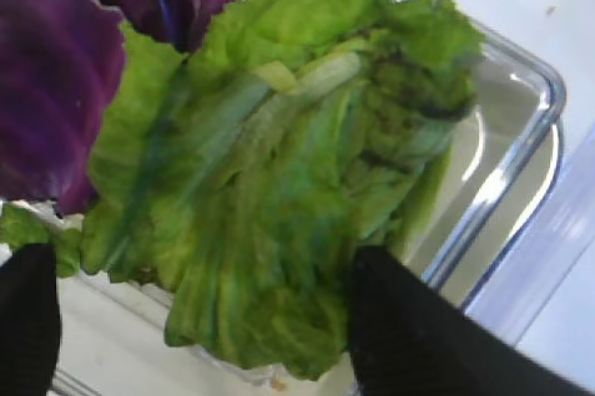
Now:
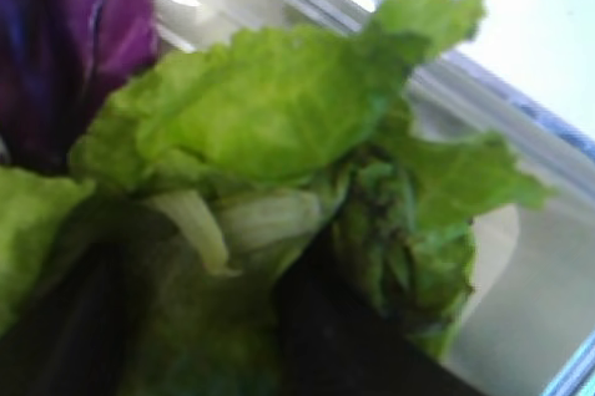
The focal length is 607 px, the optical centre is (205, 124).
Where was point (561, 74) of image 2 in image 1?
[516, 23]
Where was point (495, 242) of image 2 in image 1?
[473, 141]
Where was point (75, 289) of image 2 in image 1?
on the gripper
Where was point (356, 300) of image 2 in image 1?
on the gripper
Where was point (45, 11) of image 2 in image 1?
out of view
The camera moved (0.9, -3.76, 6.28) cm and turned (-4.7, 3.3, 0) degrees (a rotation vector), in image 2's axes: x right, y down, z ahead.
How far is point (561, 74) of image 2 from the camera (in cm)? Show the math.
Same point in image 1: (516, 23)
Lens distortion: small
Without the rotation = (516, 23) rotated by (4.7, -3.3, 0) degrees = (478, -25)
Disparity in y = -25 - 74 = -99 px
Pixels from centre = -25 - 124 = -149 px
Depth = (focal length * move down - pixels from centre * move ahead) / disparity = (607 * (-3.76) - (-149) * 6.28) / (-99) = (-2282.32 - (-935.72)) / (-99) = -1346.6 / (-99) = 13.6 cm
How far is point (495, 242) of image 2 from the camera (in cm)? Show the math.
Same point in image 1: (473, 141)
Lens distortion: small
Without the rotation = (473, 141) rotated by (4.7, -3.3, 0) degrees = (432, 91)
Disparity in y = 91 - 242 = -151 px
Pixels from centre = 91 - 124 = -33 px
Depth = (focal length * move down - pixels from centre * move ahead) / disparity = (607 * (-3.76) - (-33) * 6.28) / (-151) = (-2282.32 - (-207.24)) / (-151) = -2075.08 / (-151) = 13.7 cm
